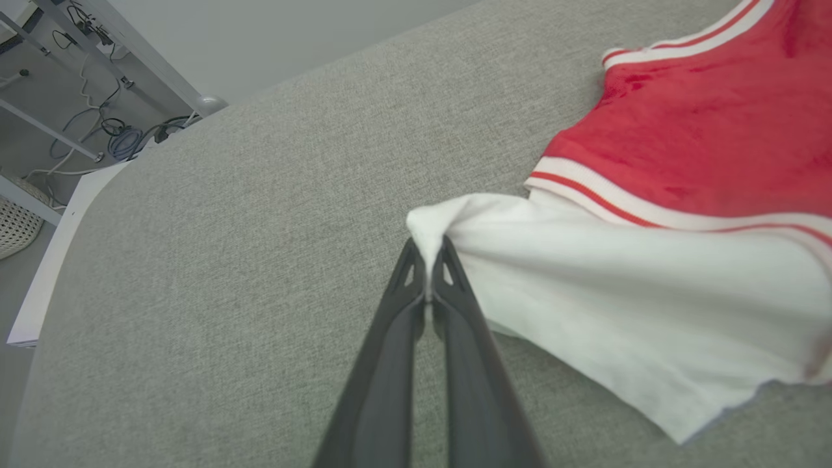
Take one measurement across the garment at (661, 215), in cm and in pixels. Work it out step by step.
Real size ~ 14.0 cm
Endpoints: (605, 78), (740, 404)
Apparent size = sqrt((740 - 605)**2 + (404 - 78)**2) = 353 px
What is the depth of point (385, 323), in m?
0.070
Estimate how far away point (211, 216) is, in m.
0.194
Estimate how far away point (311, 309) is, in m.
0.147
